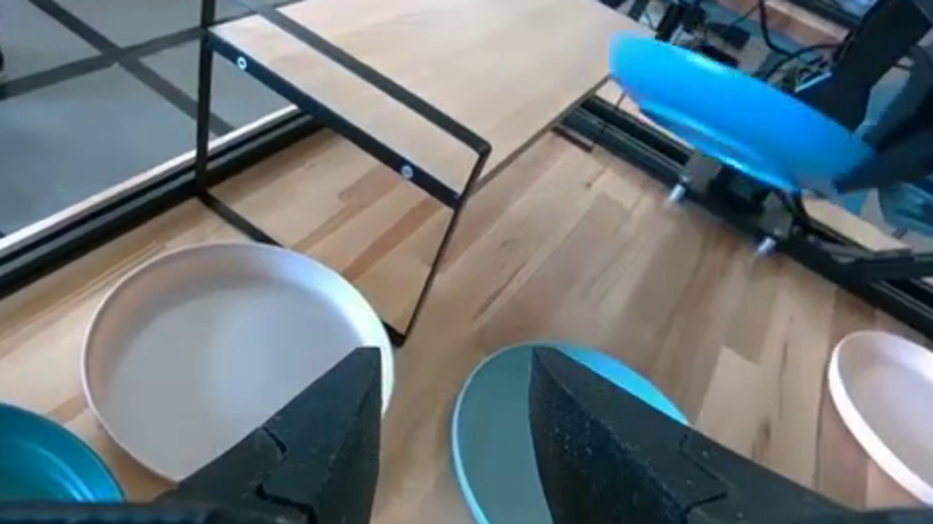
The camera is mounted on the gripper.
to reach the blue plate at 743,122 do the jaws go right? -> Yes
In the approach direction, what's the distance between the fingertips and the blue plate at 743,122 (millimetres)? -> 277 mm
